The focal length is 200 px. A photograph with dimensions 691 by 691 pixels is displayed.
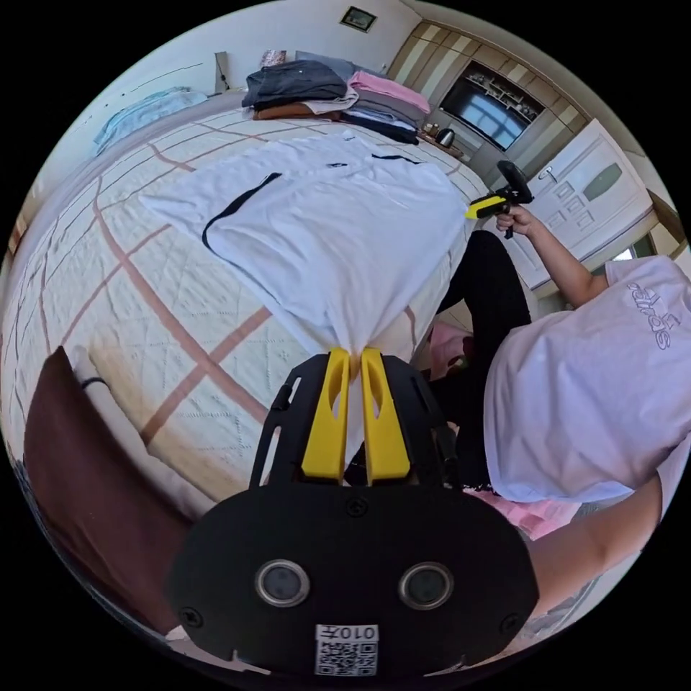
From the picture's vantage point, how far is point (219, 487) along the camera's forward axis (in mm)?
111

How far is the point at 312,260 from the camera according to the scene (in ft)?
0.59

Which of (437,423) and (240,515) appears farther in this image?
(437,423)

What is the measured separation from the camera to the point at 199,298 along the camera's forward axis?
14.3cm

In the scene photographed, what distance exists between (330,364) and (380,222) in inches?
9.02

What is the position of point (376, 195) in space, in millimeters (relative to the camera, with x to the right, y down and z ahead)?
(43, -244, 255)

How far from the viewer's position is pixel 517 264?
4.936 ft

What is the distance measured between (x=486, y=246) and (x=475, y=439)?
51.2 cm

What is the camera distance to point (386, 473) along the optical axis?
0.06 meters

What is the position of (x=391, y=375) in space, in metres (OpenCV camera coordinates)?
(0.021, 0.011, 0.100)

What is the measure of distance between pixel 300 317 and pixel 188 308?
0.331ft

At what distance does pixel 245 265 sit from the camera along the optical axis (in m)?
0.16

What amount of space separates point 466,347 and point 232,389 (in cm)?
54.2

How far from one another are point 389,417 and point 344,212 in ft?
0.82

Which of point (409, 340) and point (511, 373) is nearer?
point (409, 340)

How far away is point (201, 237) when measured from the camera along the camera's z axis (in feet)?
0.52

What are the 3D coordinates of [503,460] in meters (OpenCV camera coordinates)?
(0.263, 0.182, 0.254)

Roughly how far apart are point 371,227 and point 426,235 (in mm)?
101

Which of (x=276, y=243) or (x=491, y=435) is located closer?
(x=276, y=243)

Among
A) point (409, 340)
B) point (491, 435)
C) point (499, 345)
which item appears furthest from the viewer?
point (499, 345)

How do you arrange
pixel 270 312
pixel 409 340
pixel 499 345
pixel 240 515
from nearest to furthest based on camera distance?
pixel 240 515, pixel 270 312, pixel 409 340, pixel 499 345

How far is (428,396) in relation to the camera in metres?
0.09

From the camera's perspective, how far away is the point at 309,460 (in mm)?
64
